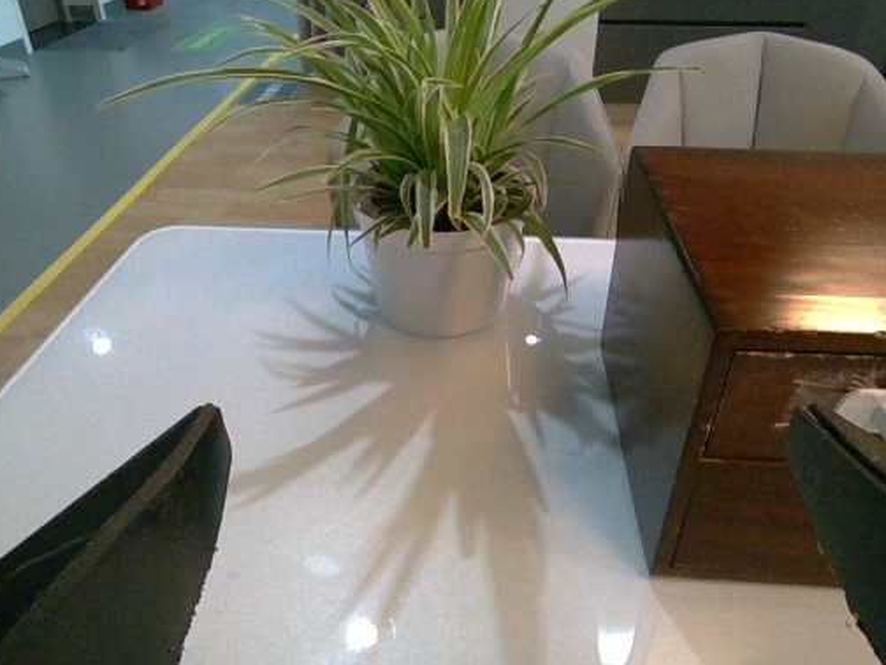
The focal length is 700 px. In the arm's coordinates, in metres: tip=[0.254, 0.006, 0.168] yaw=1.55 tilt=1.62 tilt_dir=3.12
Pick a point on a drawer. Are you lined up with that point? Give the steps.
Drawer: at (767, 386)
Going straight down, the gripper lands: below the picture
Offset right in the picture ≈ 0.168 m
Offset up in the picture ≈ 0.220 m
Picture right, in the arm's axes = (cos(yaw), sin(yaw)) = (cos(1.55), sin(1.55)) = (0.021, 1.000)
Picture up, in the arm's axes = (-sin(yaw), cos(yaw)) = (-1.000, 0.021)
Move = offset right × picture right + offset up × picture up = 0.168 × (0.021, 1.000) + 0.220 × (-1.000, 0.021) = (-0.216, 0.173) m
Target = tip + move = (0.254, 0.006) + (-0.216, 0.173) = (0.038, 0.179) m
Length of the move = √((-0.216)² + 0.173²) = 0.277 m
Lined up (within 0.02 m)? 0.277 ≥ 0.02, so no
